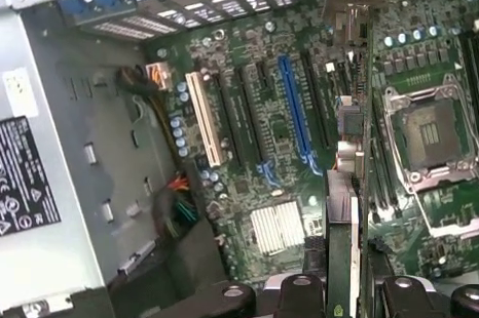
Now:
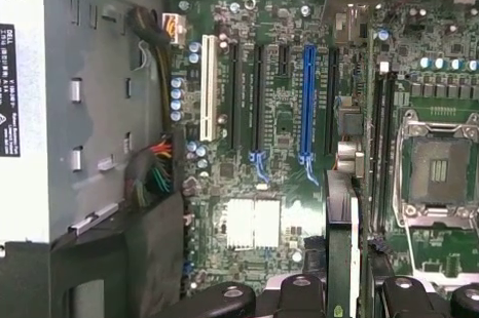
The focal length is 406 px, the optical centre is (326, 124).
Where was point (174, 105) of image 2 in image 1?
[179, 142]
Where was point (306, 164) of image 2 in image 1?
[310, 162]
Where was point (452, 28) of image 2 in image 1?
[405, 3]
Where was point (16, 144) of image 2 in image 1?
[55, 211]
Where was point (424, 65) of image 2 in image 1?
[388, 43]
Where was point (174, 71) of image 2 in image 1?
[170, 113]
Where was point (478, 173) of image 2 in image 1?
[467, 126]
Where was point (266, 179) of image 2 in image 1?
[278, 184]
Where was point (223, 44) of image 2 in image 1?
[206, 77]
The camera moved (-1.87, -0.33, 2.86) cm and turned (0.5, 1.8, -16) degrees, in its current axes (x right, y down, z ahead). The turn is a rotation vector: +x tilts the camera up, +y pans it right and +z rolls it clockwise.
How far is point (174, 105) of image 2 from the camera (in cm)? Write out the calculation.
In image 1: (179, 142)
Lens distortion: small
Corrected for the turn = (179, 142) rotated by (-0.5, -1.8, 16) degrees = (165, 102)
Shift in x = 165 - 174 = -9 px, too small to triangulate
Depth: about 33.6 cm
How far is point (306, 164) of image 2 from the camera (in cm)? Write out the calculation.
In image 1: (310, 162)
Lens distortion: small
Corrected for the turn = (310, 162) rotated by (-0.5, -1.8, 16) degrees = (287, 158)
Shift in x = 287 - 306 = -19 px
Pixels from centre = 287 - 326 = -39 px
Depth = (focal length * move right - pixels from centre * move ahead) / shift = (406 * (-1.87) - (-39) * 2.86) / (-19) = (-759.22 - (-111.54)) / (-19) = -647.68 / (-19) = 34.1 cm
